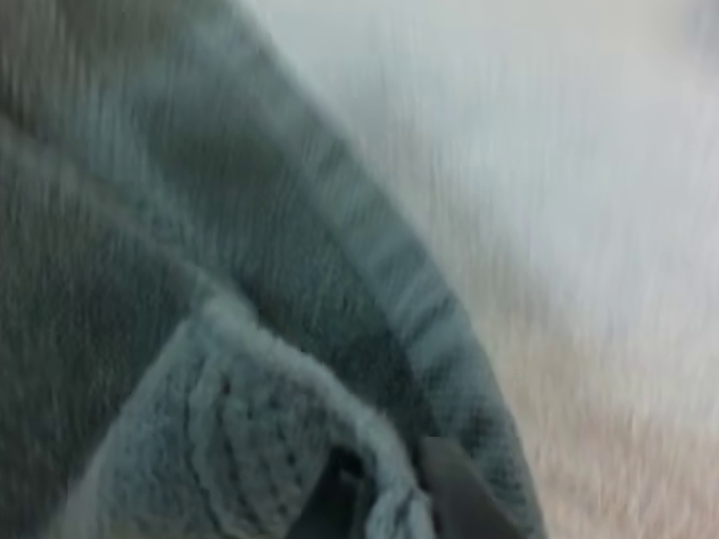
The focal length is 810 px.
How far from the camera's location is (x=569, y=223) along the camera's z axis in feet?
1.13

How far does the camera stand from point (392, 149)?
0.37 m

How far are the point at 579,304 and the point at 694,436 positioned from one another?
0.07 m

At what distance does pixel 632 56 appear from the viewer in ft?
1.17

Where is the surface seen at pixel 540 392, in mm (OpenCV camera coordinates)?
(74, 50, 329)

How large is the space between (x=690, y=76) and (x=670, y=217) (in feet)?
0.21

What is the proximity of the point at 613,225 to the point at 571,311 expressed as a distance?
0.134 ft

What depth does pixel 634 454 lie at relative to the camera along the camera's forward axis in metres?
0.31

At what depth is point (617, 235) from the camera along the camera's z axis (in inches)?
13.35

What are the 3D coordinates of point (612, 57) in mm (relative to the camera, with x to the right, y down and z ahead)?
(110, -92, 360)

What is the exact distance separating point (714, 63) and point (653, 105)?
3.0 cm

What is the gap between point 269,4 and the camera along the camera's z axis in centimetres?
41.1

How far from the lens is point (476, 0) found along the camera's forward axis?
0.38 metres

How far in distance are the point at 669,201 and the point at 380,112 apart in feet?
0.44

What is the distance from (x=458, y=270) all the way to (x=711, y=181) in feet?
0.36

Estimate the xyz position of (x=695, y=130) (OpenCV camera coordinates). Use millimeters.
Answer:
(140, -58, 343)

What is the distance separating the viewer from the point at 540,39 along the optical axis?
0.37m

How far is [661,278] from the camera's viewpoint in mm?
330
